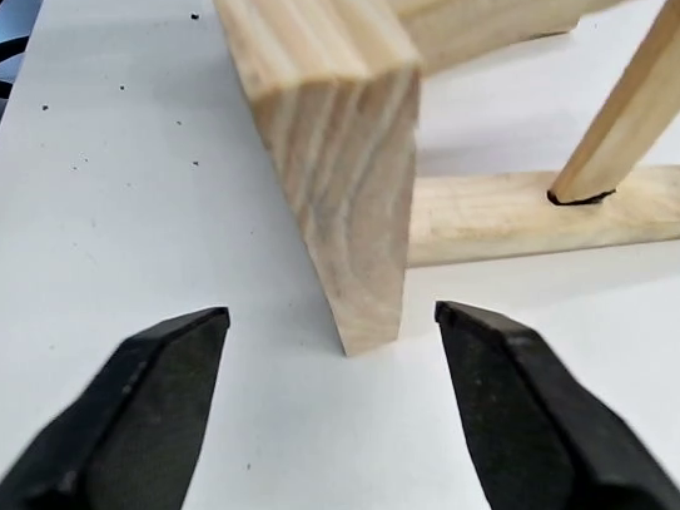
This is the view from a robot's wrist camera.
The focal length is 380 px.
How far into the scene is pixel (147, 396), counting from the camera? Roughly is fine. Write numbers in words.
Six centimetres.
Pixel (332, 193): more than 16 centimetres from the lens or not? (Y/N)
N.
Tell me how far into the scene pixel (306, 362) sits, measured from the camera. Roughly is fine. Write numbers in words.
Fifteen centimetres.
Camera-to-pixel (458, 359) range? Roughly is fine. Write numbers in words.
Nine centimetres.
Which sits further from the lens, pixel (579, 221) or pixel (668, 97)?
Pixel (579, 221).
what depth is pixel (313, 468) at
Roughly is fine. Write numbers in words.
Thirteen centimetres.
